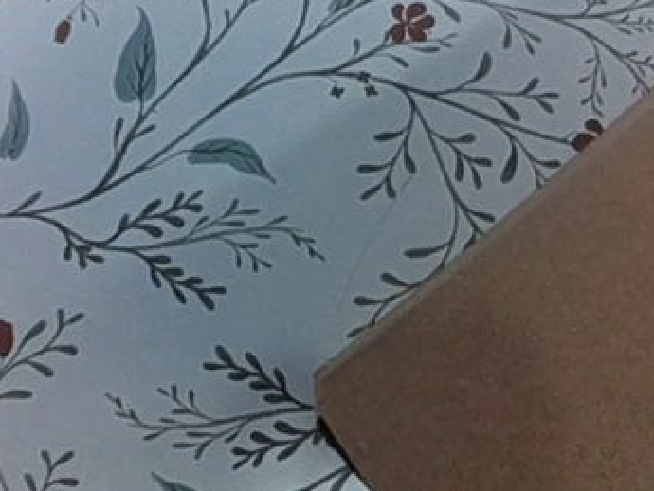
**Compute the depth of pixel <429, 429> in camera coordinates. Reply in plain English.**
The range from the camera to pixel <429, 429> is 9.0cm.

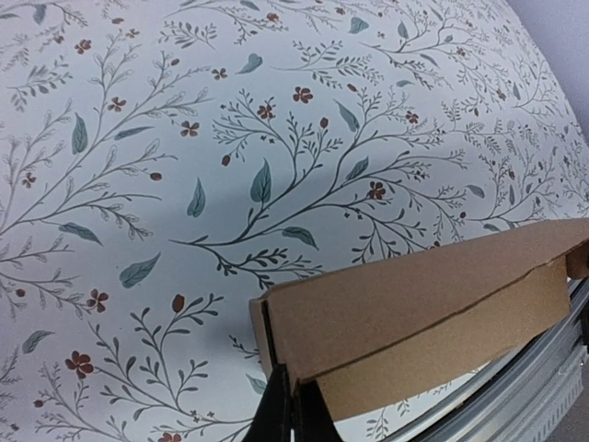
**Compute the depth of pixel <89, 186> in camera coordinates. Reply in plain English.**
The range from the camera to pixel <89, 186> is 18.3cm.

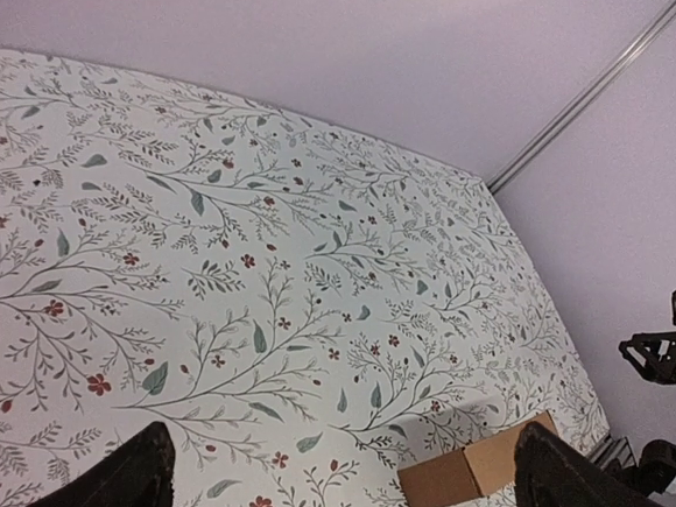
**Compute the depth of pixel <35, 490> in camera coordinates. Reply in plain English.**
The range from the camera to pixel <35, 490> is 19.0cm.

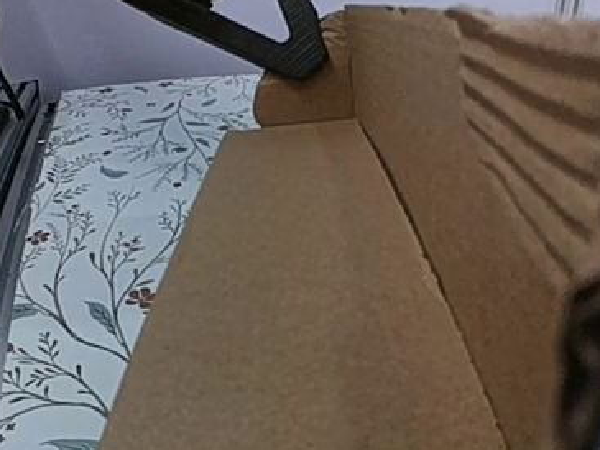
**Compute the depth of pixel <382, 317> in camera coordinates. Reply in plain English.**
The range from the camera to pixel <382, 317> is 8.1cm.

